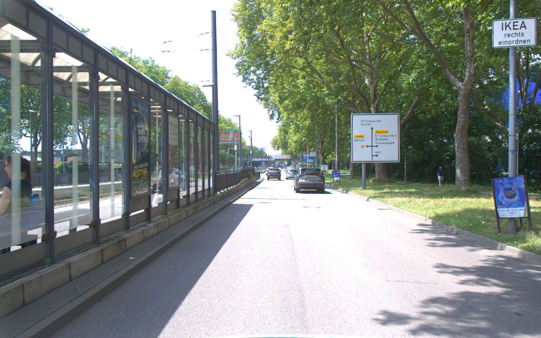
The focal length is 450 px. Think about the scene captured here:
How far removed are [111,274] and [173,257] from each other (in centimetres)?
173

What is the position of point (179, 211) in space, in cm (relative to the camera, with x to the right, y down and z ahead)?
(-247, 112, 1170)

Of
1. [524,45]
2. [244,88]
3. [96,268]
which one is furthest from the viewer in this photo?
[244,88]

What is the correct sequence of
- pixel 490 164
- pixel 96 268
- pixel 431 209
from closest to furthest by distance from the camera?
pixel 96 268, pixel 431 209, pixel 490 164

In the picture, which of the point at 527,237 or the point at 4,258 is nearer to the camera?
the point at 4,258

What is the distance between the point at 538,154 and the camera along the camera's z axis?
117 feet

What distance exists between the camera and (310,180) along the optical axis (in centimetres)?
2786

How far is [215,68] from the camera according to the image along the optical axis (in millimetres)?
22758

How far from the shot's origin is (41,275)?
485 cm

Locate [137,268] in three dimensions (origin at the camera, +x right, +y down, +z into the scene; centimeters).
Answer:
(-193, 136, 638)

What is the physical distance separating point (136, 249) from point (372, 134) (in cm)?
2554

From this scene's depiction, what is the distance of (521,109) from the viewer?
39.6m

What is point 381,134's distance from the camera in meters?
31.2

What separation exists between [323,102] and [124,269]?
4010cm

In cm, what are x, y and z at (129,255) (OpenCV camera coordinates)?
(-231, 134, 721)

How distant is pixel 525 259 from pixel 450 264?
61.0 inches

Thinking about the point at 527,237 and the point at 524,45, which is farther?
the point at 524,45

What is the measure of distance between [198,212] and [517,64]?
127ft

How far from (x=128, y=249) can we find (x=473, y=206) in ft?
37.8

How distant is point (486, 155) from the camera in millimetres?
49405

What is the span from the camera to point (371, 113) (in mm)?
37914

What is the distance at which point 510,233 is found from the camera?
992cm

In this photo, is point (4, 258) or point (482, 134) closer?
point (4, 258)
